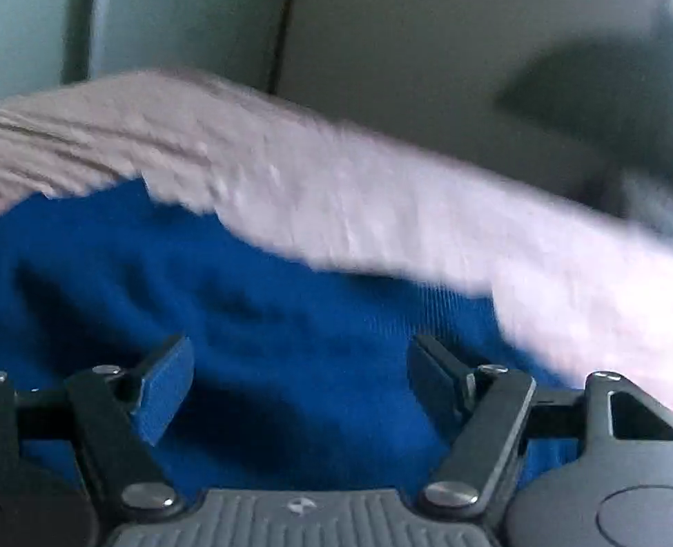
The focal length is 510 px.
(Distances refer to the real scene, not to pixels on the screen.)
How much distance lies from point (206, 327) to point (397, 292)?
0.153 m

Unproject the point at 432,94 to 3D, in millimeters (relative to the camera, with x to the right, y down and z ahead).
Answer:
(292, -528, 1453)

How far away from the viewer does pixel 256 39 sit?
4.848 ft

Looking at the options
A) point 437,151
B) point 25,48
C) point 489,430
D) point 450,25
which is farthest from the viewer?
point 437,151

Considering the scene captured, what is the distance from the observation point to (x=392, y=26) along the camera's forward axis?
1417 mm

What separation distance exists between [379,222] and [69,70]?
2.716ft

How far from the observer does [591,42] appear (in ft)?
3.937

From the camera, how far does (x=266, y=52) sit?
5.123 ft

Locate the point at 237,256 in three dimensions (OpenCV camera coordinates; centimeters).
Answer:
(-7.3, -1.2, 37.6)

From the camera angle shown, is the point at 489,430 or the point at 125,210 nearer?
the point at 489,430

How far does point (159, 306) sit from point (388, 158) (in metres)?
0.483

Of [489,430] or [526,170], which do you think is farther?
[526,170]

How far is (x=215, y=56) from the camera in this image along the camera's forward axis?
134.4 cm

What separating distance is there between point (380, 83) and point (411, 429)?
141.2 cm

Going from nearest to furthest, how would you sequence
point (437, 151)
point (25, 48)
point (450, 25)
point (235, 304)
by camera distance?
point (235, 304) → point (25, 48) → point (450, 25) → point (437, 151)

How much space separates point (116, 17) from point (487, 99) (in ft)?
3.362

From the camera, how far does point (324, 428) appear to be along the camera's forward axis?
0.240 m

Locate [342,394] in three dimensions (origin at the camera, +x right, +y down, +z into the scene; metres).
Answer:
(0.004, 0.064, 0.270)

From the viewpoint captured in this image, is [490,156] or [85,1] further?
[490,156]

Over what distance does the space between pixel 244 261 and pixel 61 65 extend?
0.843m

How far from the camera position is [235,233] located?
418mm

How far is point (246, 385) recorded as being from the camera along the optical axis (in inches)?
9.70

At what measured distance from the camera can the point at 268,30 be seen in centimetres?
151.1
